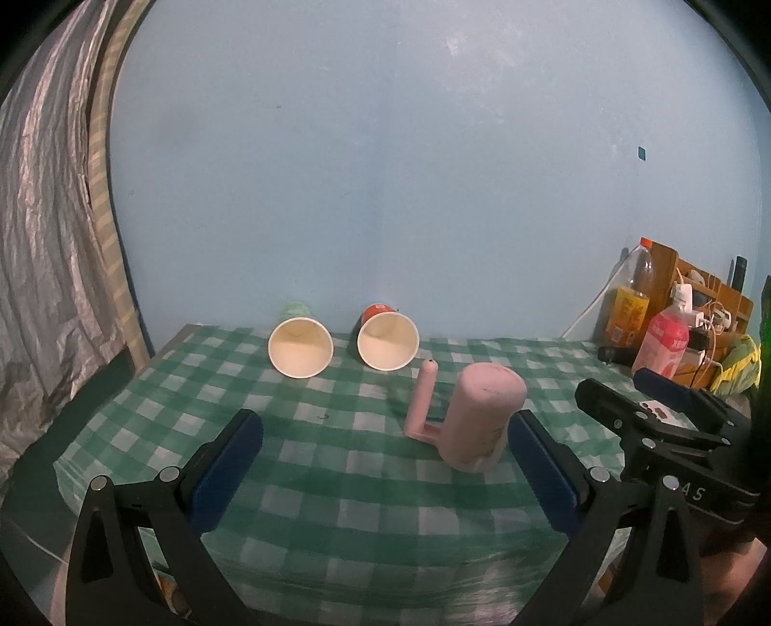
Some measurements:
Comparing the pink cup located at (482,417) with the red paper cup located at (387,337), the object at greater depth is the red paper cup.
The real width of the green paper cup located at (300,345) is roughly 8.9 cm.
Comparing the green checked tablecloth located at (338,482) and the green paper cup located at (300,345), the more distant object is the green paper cup.
